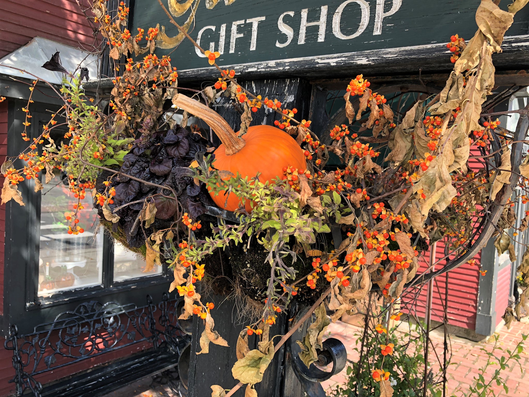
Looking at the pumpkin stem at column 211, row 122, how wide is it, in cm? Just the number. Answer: 2.7
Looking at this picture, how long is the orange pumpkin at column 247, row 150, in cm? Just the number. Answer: 26.8
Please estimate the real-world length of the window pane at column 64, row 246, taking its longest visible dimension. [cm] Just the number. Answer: 75.9
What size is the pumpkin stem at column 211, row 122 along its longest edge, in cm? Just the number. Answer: 15.3
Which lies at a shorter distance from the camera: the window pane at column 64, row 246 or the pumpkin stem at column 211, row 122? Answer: pumpkin stem
